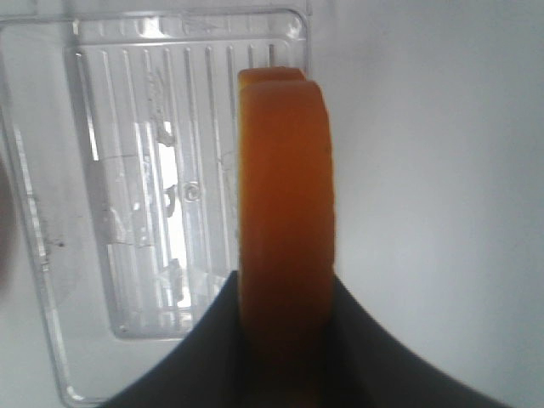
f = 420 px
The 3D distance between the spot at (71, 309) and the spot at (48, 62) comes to 6 inches.
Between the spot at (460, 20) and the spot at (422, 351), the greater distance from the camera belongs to the spot at (422, 351).
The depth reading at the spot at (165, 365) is 3 inches.
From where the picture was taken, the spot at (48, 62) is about 9 inches away.
